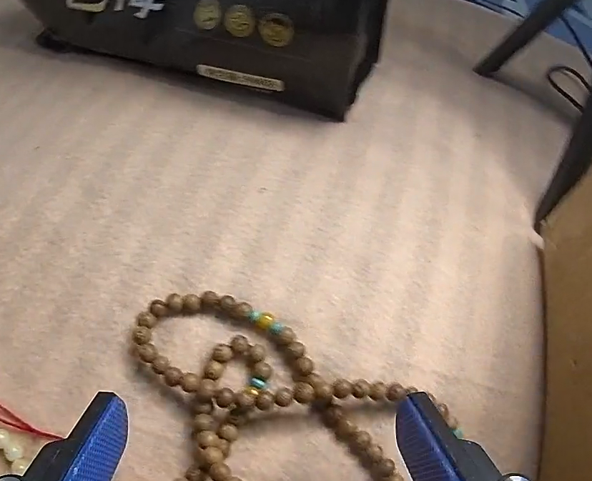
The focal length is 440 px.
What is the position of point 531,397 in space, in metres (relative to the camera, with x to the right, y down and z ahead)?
(0.095, 0.059, 0.149)

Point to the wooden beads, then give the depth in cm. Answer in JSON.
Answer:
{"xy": [198, 479], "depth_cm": 12.3}

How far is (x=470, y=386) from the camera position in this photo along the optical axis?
0.494 feet

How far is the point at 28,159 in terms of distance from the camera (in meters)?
0.194

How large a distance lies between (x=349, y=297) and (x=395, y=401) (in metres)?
0.043

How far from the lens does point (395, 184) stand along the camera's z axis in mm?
201

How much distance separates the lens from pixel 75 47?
24.9 centimetres

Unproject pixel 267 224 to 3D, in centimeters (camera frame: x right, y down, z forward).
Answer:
(-1.2, -0.7, 18.2)

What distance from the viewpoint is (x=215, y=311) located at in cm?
15.9

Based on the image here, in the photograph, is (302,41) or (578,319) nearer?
(578,319)

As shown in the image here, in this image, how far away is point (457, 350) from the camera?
0.158 meters

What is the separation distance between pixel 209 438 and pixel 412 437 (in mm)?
65

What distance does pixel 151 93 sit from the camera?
225mm

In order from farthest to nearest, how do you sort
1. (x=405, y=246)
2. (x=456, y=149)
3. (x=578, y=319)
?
(x=456, y=149), (x=405, y=246), (x=578, y=319)

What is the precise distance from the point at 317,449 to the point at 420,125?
6.76 inches

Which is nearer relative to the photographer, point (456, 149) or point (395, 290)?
point (395, 290)

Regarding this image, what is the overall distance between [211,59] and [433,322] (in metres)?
0.165

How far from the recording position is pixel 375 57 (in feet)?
0.797
